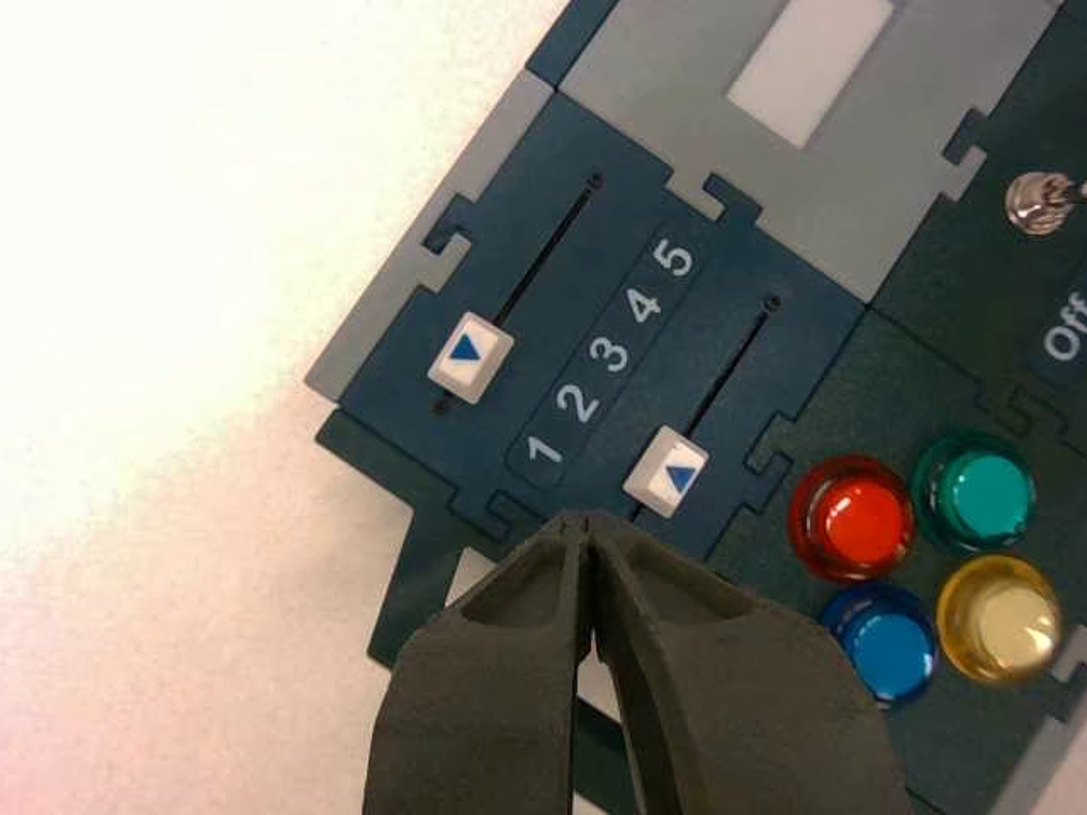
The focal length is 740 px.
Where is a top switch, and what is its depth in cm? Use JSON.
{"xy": [1043, 199], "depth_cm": 20.8}
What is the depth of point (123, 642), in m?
0.194
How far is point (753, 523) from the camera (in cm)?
20.2
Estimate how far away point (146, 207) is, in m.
0.192
